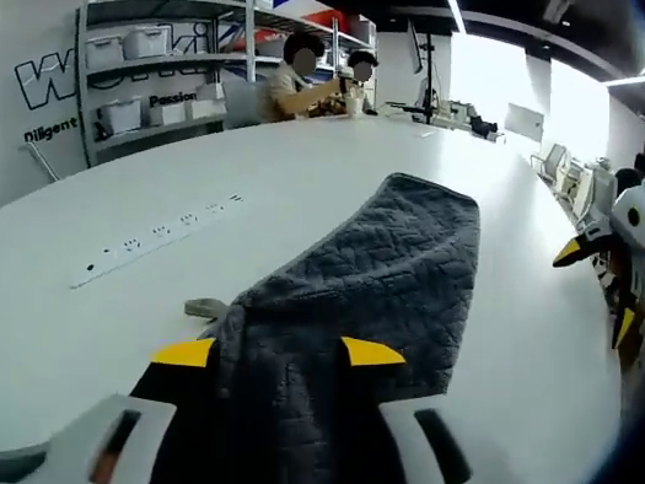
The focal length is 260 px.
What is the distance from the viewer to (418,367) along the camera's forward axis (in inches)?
5.72

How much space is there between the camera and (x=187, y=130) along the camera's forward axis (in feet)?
6.96

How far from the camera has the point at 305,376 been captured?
0.14 metres

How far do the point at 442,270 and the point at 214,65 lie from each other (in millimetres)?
3058

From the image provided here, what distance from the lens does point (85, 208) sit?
31.3 cm

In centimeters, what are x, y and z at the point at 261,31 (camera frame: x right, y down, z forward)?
(-71.2, -275.5, 250.8)

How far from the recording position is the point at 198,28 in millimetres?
1853

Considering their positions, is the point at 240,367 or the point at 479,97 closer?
the point at 240,367

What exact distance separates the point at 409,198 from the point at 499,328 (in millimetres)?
228

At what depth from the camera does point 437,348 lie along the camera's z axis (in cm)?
15.6

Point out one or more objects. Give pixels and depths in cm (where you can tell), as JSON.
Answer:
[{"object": "white table", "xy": [25, 332]}, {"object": "grey quilted towel", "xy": [393, 264], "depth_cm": 22.6}, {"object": "white power strip", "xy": [154, 240], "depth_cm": 25.9}]

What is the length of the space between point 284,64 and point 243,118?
0.48 meters

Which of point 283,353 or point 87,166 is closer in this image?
point 283,353

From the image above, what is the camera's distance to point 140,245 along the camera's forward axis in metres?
0.25

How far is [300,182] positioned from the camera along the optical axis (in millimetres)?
432

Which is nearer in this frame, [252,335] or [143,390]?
[143,390]

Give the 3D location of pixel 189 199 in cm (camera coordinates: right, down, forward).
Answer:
(-20.1, -6.3, 35.4)

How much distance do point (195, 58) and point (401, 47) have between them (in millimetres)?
5050
